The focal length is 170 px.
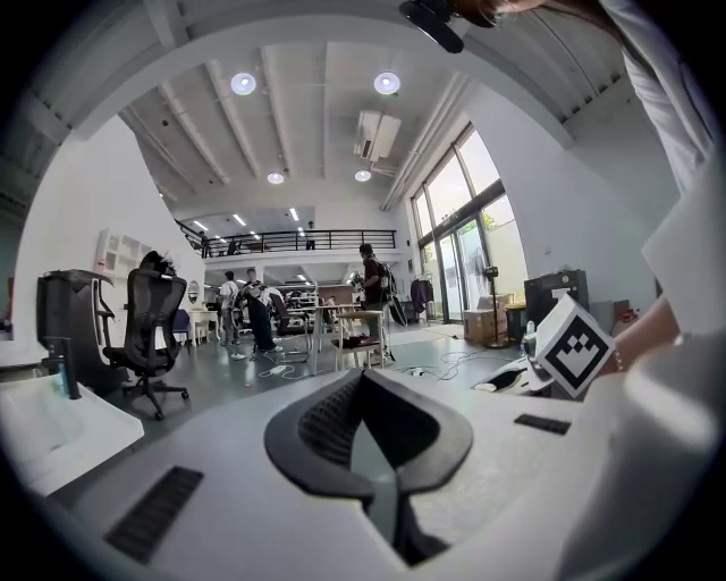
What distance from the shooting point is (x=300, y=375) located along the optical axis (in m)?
1.732

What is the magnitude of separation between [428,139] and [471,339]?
15.959 feet

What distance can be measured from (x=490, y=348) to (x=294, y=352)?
10.163 ft

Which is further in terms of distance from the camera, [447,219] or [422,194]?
[422,194]

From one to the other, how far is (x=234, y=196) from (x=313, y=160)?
3519 mm

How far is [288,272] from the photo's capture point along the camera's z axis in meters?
6.992

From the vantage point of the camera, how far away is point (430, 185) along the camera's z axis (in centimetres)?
483.3

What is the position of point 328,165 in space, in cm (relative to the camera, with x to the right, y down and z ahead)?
(-128.8, -468.9, 565.5)

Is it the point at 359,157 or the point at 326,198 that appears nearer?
the point at 359,157

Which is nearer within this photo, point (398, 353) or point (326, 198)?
point (398, 353)

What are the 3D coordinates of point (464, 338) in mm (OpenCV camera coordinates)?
(1850, 931, 2744)

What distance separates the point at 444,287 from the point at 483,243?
1.785 metres

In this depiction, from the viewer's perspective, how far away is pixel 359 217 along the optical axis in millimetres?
6666

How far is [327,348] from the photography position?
2.936m

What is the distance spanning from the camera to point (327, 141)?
4.515 metres

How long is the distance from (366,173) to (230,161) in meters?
5.117

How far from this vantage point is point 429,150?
12.597 feet

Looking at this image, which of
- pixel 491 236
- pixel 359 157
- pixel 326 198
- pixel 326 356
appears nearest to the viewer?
pixel 326 356

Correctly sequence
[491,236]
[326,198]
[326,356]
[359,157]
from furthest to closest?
[326,198] > [359,157] > [491,236] > [326,356]

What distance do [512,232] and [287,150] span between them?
269.55 inches

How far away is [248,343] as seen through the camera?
351.2cm

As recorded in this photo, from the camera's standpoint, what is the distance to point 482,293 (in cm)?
324.8

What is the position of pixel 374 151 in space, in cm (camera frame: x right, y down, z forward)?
(38.6, -408.4, 431.9)
